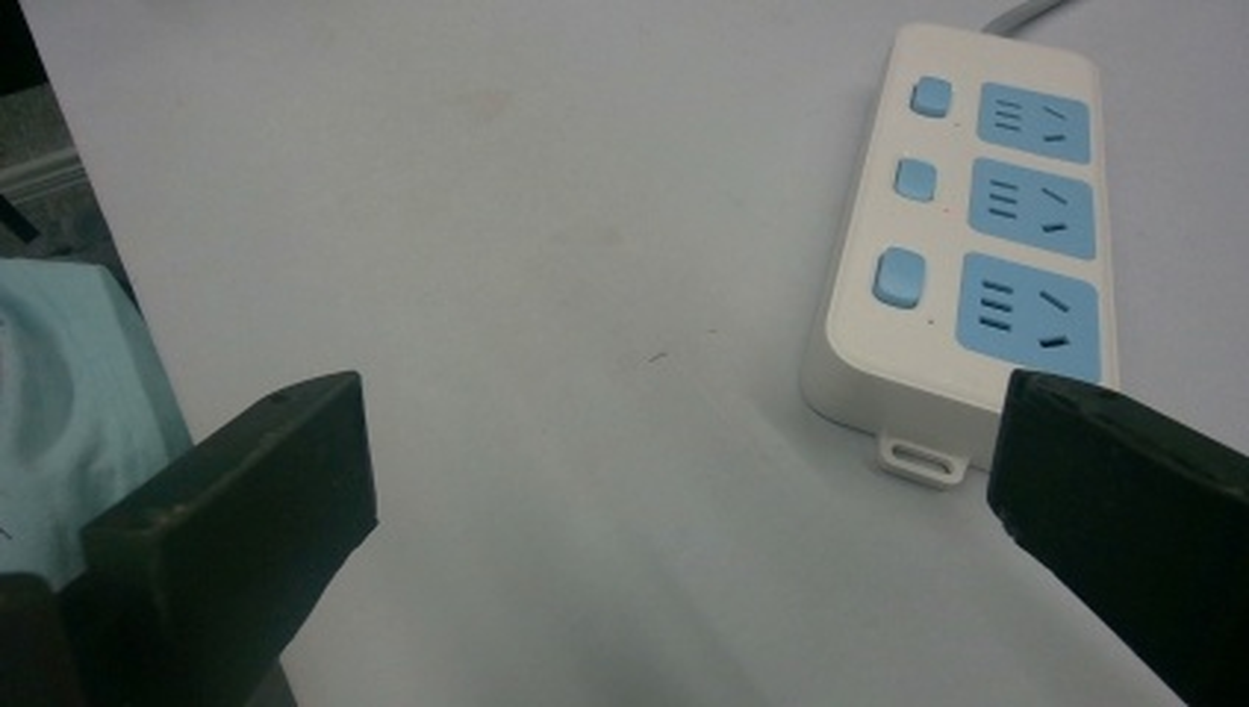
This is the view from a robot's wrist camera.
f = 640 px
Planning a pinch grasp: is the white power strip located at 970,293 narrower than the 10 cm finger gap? yes
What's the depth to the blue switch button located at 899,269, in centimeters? 17 cm
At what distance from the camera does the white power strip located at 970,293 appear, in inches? 7 in
